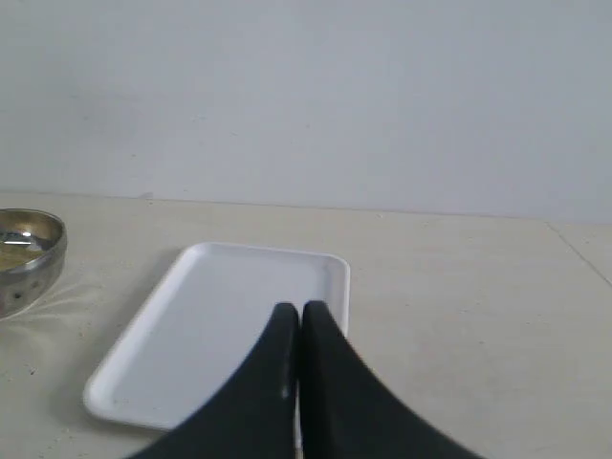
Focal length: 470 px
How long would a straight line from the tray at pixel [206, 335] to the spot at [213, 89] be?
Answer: 33.7 centimetres
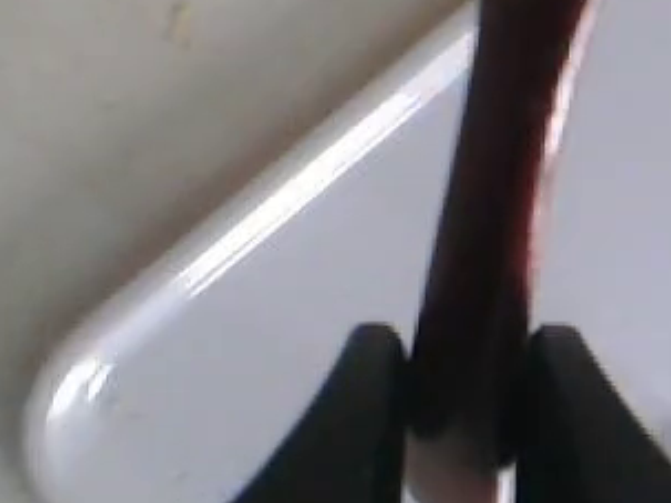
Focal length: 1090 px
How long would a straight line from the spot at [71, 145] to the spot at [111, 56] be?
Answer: 2.2 centimetres
